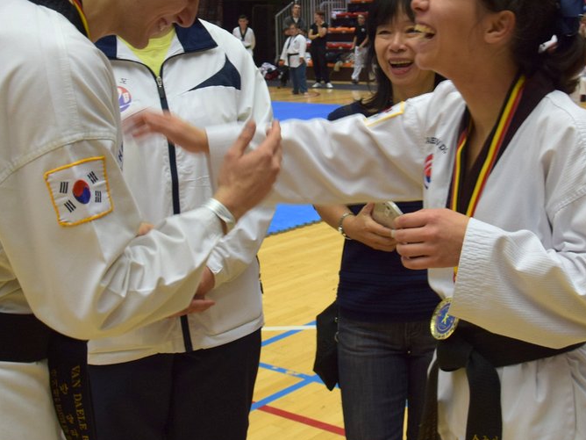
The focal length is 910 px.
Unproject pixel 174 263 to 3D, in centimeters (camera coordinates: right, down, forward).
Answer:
(-21, 8, 161)

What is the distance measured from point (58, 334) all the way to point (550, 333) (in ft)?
3.01

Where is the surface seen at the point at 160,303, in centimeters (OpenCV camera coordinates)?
(-23, 15, 160)

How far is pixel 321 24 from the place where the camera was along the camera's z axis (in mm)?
22035

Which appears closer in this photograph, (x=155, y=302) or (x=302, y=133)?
(x=155, y=302)

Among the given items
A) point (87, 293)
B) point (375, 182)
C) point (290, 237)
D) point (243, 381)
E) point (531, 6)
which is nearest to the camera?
point (87, 293)

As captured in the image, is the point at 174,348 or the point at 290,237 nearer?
the point at 174,348

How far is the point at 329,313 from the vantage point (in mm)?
2963

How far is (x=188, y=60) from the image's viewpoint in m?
2.53

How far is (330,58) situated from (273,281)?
17.8 metres

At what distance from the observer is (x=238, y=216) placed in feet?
5.76

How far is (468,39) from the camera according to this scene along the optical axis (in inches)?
72.5

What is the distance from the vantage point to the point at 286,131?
82.5 inches

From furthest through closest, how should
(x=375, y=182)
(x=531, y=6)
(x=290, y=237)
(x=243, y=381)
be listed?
(x=290, y=237) > (x=243, y=381) > (x=375, y=182) > (x=531, y=6)

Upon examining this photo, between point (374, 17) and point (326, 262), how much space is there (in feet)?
13.9

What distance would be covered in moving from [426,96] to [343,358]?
2.92 ft

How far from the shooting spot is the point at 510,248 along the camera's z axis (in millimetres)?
1624

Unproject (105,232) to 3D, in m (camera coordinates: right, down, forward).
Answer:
(-0.32, 0.02, 1.53)

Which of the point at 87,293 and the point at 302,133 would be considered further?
the point at 302,133

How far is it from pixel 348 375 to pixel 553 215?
1086mm

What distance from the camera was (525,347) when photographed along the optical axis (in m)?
1.77

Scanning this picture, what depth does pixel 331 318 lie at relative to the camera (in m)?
2.94

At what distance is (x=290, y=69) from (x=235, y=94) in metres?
18.6
